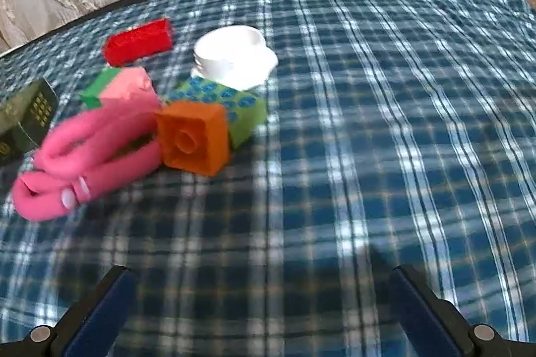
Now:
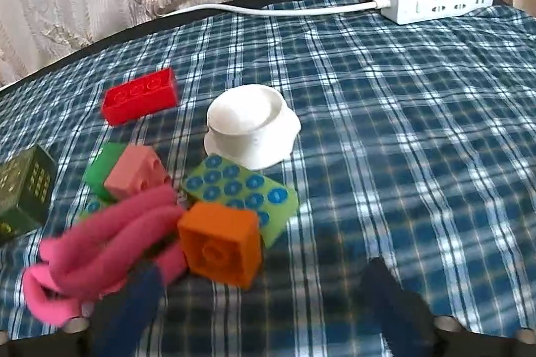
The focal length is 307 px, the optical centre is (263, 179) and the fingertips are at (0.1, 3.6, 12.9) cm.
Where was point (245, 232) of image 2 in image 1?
[212, 115]
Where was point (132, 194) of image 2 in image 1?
[120, 101]
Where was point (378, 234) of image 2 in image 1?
[338, 139]
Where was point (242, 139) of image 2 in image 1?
[221, 62]
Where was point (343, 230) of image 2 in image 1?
[305, 135]
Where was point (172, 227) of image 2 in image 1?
[152, 124]
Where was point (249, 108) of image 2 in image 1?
[231, 41]
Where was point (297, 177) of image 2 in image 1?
[269, 96]
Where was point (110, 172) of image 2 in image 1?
[104, 88]
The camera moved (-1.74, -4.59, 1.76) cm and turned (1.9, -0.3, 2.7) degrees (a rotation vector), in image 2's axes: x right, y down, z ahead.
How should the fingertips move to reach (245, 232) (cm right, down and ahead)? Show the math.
In image 1: (212, 115)
Lens distortion: small
With the camera's turn undone = (212, 115) rotated by (-1.9, 0.3, -2.7) degrees = (211, 128)
Shift in y = 128 - 232 = -104 px
Pixels from centre = 128 - 179 = -51 px
Depth = (focal length * move down - pixels from centre * move ahead) / shift = (307 * (-4.59) - (-51) * 1.76) / (-104) = (-1409.13 - (-89.76)) / (-104) = -1319.37 / (-104) = 12.7 cm
Right of the camera = (x - centre x) * depth / focal length = (245 - 263) * 12.7 / 307 = -0.7 cm
Down from the camera = (y - centre y) * depth / focal length = (232 - 179) * 12.7 / 307 = 2.2 cm
From the fingertips = (right, down, depth) - fingertips = (-0.7, 2.2, 12.7) - (0.1, 3.6, 12.9) = (-0.8, -1.4, -0.2) cm
Between the fingers? maybe
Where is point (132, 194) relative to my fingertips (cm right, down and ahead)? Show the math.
In image 1: (120, 101)
Lens distortion: too large to triangulate
Depth ~ 15.7 cm
Right of the camera ~ -7.2 cm
Down from the camera ~ 0.8 cm
From the fingertips = (right, down, depth) - fingertips = (-7.2, 0.8, 15.7) - (0.1, 3.6, 12.9) = (-7.3, -2.8, 2.8) cm
Between the fingers? no
